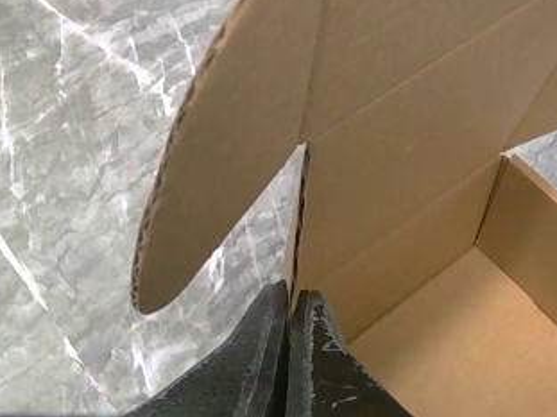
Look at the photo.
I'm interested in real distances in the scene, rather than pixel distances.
How far do you reckon the point at [534, 333] is from the point at [240, 408]? A rough figure will do. Write numbers in words.
Answer: two hundred thirteen millimetres
Is the point at [308, 92] nearer the camera than the point at [94, 169], or is it the reverse?
Answer: the point at [308, 92]
Between the point at [240, 408] and the point at [260, 219], which is further from where the shot was taken?
Answer: the point at [260, 219]
Can you measure the point at [260, 219] to the point at [94, 169]? A rough figure will do. Write numbers in words.
Answer: seventy-four millimetres
From the viewpoint of this shot, is the point at [95, 90] under 670 millimetres away?
Answer: yep
So how far away from us is the point at [269, 129] in this picture? A rough figure will do. Write numbers in words.
Answer: one hundred eight millimetres
